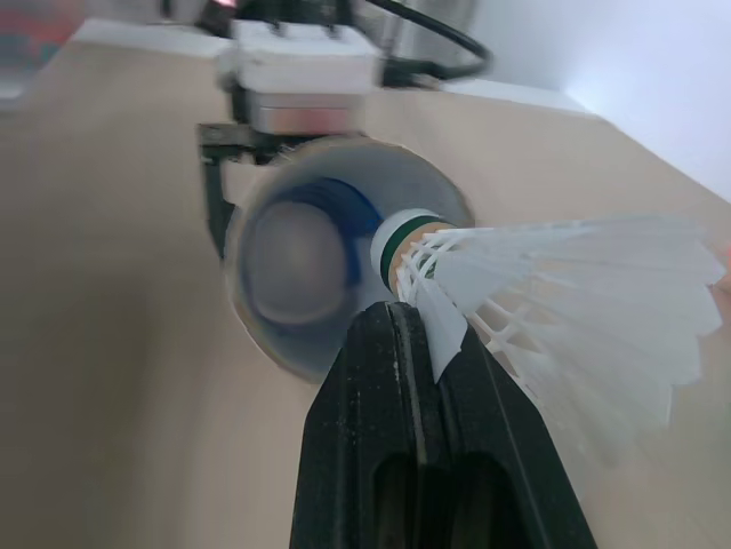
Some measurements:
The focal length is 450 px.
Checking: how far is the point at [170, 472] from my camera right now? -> 0.159 meters.
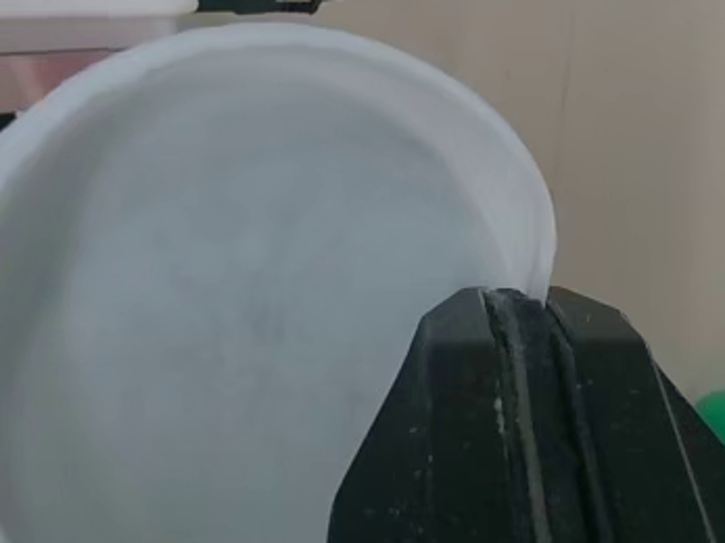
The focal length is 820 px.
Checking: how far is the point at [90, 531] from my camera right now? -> 0.091 meters.
